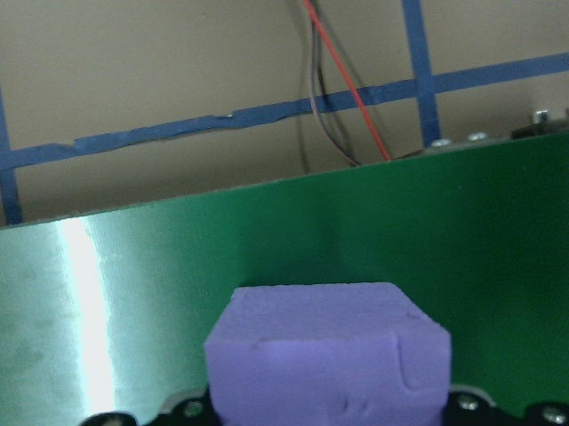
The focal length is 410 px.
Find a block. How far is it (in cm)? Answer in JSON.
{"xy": [328, 356], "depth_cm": 11.1}
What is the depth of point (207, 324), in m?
0.166
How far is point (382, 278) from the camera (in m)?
0.165
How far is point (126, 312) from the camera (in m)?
0.166
